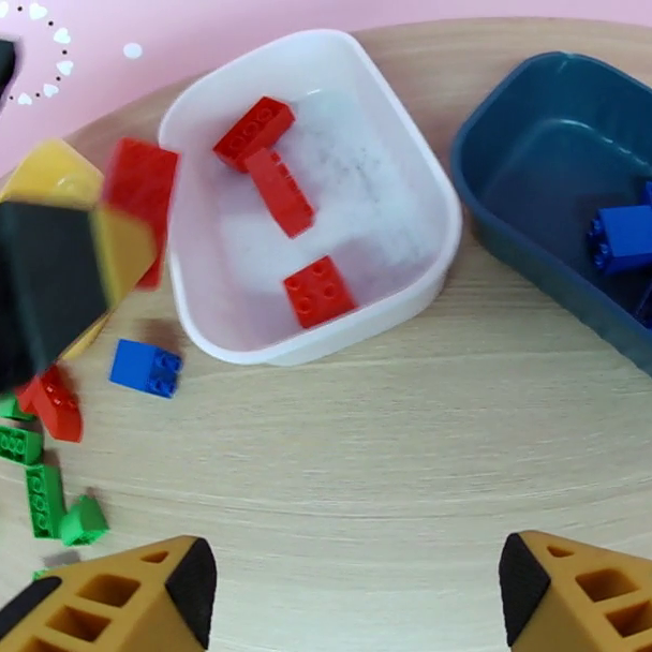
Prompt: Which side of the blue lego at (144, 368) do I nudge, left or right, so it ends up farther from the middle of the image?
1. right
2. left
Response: 1.

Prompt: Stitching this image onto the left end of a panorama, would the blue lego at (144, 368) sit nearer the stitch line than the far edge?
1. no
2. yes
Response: 1.

